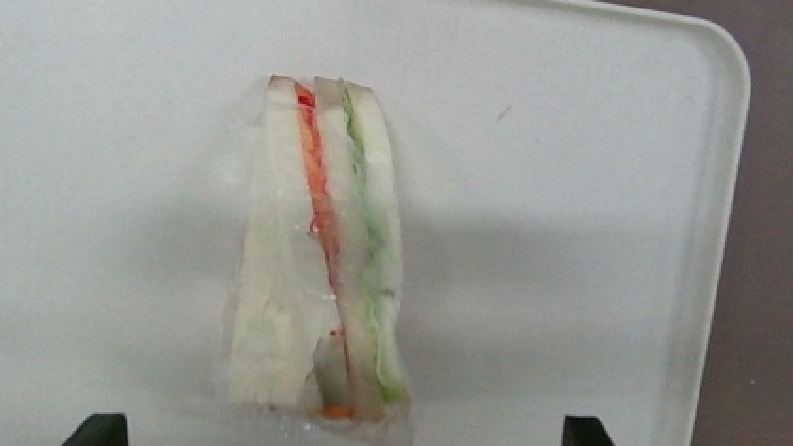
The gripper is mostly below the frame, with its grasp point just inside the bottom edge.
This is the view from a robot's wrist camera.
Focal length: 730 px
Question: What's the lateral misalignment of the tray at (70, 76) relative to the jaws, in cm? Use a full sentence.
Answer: In the left-right direction, the tray is displaced from the claw by 12.2 centimetres to the left.

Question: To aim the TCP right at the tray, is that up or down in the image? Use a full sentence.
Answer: Judging by the wrist camera, the tool tip reaches alignment with the tray by moving up.

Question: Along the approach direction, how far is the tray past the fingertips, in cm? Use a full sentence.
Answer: Along the tool axis, the tray sits beyond the tool tip by 14.7 centimetres.

